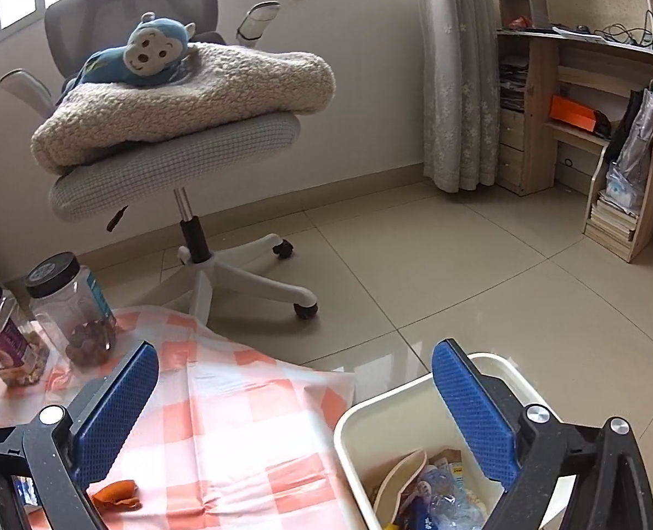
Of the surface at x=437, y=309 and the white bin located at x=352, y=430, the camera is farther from the surface at x=437, y=309.
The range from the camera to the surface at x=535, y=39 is nine hundred fifty-two millimetres.
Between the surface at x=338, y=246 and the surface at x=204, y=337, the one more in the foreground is the surface at x=204, y=337.
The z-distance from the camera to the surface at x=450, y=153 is one thousand two hundred thirteen millimetres.
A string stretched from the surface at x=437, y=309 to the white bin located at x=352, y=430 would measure five hundred sixty-six millimetres.
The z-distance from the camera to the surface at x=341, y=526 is two hundred thirty-seven millimetres.
